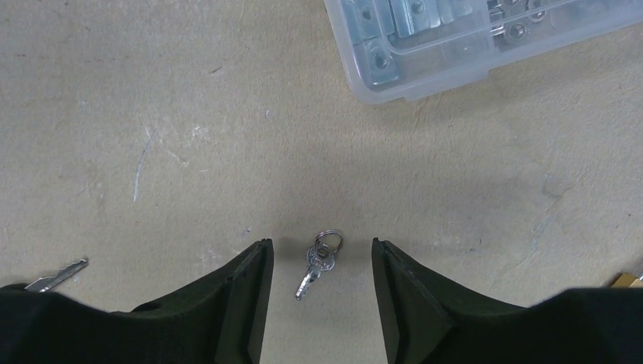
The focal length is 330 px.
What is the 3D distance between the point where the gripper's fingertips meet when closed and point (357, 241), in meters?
0.03

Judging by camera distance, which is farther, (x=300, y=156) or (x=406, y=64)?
(x=300, y=156)

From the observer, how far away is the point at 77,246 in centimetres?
16.2

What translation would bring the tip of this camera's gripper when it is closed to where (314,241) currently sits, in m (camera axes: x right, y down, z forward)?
(-0.005, 0.002, 0.019)

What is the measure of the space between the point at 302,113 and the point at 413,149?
56 millimetres

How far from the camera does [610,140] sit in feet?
0.54

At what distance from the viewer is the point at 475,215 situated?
0.17 meters

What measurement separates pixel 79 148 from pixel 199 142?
56mm

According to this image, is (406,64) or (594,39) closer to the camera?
(406,64)

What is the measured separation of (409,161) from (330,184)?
0.04 metres

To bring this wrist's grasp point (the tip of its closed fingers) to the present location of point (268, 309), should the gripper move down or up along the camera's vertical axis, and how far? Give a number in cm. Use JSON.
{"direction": "down", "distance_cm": 3.9}

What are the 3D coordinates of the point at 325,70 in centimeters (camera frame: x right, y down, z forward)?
(-0.1, -5.3, 15.1)

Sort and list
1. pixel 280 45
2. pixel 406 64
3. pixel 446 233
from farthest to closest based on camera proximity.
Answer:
1. pixel 446 233
2. pixel 280 45
3. pixel 406 64

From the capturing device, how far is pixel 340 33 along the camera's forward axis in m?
0.11

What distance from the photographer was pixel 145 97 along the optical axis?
0.490 feet

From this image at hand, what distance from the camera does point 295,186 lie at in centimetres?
16.1

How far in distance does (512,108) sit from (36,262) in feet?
0.81

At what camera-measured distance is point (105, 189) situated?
157 mm

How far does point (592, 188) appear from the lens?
0.17m

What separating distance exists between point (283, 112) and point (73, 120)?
0.316 ft

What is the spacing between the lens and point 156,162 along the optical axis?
155 mm

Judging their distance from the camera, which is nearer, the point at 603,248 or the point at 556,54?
the point at 556,54

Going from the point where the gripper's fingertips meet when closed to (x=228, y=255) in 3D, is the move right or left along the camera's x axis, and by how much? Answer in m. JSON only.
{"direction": "left", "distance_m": 0.048}

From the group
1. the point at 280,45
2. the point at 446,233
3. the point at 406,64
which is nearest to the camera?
the point at 406,64

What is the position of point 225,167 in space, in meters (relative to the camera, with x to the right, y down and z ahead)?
(-0.049, -0.009, 0.157)

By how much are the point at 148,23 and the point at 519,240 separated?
208 millimetres

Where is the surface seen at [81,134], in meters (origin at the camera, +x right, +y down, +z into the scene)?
(-0.114, -0.024, 0.151)
